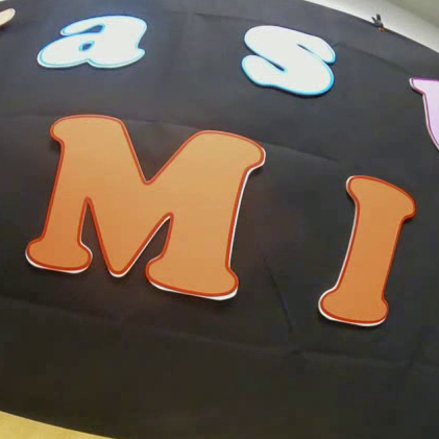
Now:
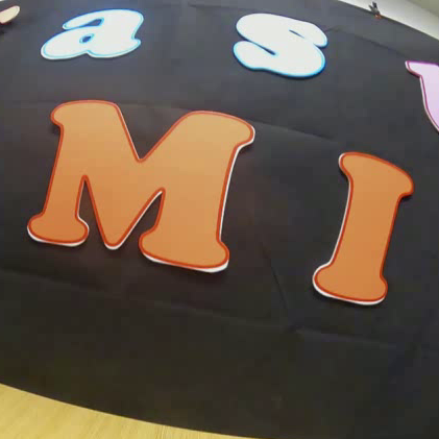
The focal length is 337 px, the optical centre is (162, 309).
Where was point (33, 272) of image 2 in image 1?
[31, 299]
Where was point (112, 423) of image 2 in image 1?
out of view
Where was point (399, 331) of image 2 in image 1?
[398, 348]
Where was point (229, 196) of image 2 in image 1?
[239, 222]
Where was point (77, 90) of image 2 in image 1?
[77, 102]
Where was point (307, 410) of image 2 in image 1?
[308, 428]
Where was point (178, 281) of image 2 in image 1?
[185, 308]
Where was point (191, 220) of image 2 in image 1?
[199, 247]
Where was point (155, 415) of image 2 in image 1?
[160, 438]
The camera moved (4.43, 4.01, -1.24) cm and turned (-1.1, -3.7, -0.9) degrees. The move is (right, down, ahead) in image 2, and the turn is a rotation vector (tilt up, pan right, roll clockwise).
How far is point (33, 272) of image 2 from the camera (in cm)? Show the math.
In image 1: (31, 299)
Lens distortion: too large to triangulate
Depth ≈ 56.8 cm
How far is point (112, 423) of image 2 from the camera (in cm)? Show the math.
In image 1: out of view, so can't triangulate
Depth ≈ 62.7 cm
